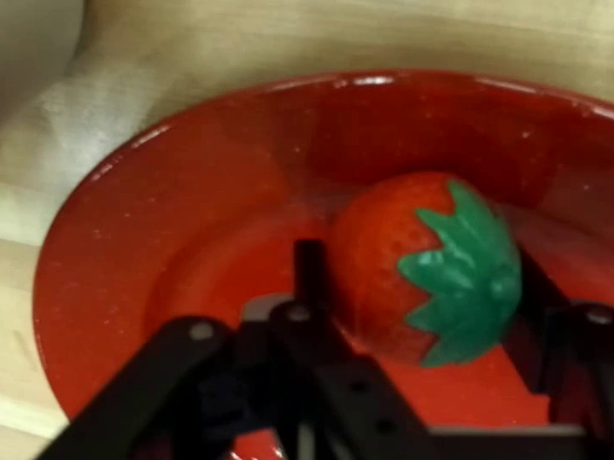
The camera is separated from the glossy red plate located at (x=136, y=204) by 17 centimeters.
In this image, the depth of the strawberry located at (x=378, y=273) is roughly 13 centimeters.
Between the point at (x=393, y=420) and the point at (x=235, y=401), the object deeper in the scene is the point at (x=235, y=401).
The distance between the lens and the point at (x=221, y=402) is 11 centimeters.
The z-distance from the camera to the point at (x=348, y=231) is 14 centimeters.
